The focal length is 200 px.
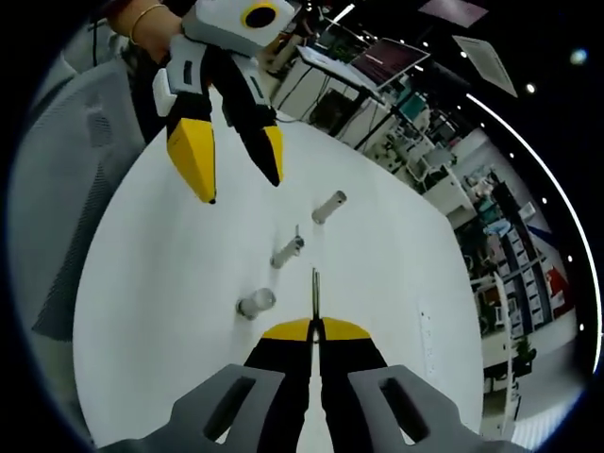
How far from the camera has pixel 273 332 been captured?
8.5 cm

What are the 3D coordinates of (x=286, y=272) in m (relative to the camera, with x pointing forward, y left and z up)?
(0.253, 0.033, -0.053)

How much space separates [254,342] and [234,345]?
0.023m

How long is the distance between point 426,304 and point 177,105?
20.91 inches

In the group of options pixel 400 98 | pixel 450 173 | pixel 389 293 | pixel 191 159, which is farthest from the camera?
pixel 450 173

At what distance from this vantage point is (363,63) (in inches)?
21.78

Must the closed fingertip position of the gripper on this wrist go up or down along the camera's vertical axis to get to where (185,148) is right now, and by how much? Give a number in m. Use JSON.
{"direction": "up", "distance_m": 0.102}

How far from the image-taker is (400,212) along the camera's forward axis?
1.765 feet

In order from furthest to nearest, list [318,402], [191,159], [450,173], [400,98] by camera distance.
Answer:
[450,173] > [400,98] > [318,402] > [191,159]

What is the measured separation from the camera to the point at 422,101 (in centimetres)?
132.4

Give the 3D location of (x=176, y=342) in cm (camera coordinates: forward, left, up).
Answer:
(14.0, 13.2, -10.9)

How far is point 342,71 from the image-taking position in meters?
0.480

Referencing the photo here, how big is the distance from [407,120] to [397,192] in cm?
134.7

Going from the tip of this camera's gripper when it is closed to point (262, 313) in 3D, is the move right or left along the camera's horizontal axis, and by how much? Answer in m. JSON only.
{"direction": "left", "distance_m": 0.060}

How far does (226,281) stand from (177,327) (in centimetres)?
7.7

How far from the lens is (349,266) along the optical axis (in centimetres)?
32.1

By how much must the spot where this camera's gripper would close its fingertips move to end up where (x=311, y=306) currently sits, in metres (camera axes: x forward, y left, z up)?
(0.121, 0.004, -0.036)

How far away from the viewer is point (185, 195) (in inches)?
8.67

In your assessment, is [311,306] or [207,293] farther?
[311,306]

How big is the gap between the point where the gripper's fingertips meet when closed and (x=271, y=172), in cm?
11.0

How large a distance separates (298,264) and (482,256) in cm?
471.7

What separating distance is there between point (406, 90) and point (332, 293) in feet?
6.501

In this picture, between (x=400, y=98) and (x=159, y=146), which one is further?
(x=400, y=98)

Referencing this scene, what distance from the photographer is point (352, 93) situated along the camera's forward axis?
5.308 feet

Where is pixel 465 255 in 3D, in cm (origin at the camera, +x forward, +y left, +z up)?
(338.0, -332.7, -53.1)

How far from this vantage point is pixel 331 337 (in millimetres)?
85
